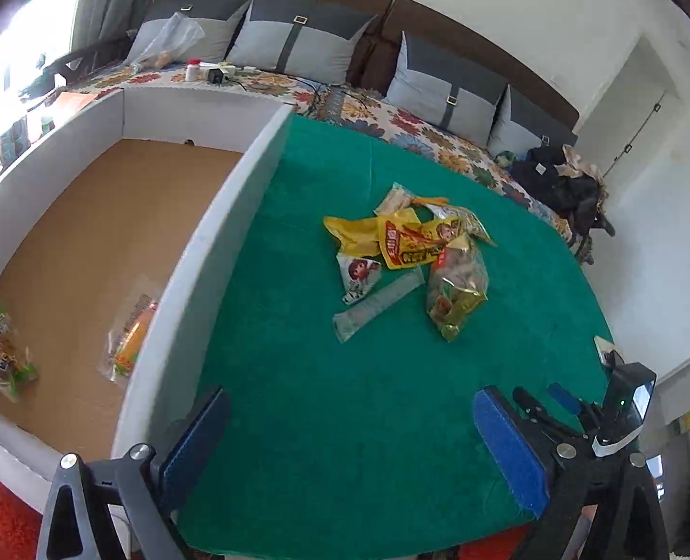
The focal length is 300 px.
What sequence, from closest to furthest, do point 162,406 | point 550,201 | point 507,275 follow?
point 162,406, point 507,275, point 550,201

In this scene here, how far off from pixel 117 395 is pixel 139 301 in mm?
92

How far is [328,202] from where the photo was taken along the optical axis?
0.404m

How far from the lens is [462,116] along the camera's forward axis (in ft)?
3.801

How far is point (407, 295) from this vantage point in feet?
1.123

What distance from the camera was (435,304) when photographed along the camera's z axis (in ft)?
1.047

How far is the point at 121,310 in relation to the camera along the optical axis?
0.702 ft

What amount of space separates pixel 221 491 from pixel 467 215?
0.519m

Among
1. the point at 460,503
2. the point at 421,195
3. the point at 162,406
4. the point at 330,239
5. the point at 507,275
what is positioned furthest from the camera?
the point at 421,195

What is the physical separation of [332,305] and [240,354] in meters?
0.106

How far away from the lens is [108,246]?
0.245m

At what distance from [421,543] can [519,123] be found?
1.680 metres

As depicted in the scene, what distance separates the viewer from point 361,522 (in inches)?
6.83

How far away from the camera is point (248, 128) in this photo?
38.2cm

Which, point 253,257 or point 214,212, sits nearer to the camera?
point 214,212

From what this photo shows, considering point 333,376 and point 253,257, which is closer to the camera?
point 333,376

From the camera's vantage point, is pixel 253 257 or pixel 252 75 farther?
pixel 252 75

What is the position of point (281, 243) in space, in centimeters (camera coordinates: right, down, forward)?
(-7.2, -4.1, 32.7)

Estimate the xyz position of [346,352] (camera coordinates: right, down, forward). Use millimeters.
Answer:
(1, 67, 269)

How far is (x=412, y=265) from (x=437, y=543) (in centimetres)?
32.4

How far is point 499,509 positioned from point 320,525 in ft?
0.626

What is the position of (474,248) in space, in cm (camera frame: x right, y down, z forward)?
(15.8, -4.1, 33.4)

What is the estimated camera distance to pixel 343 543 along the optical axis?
15.8cm
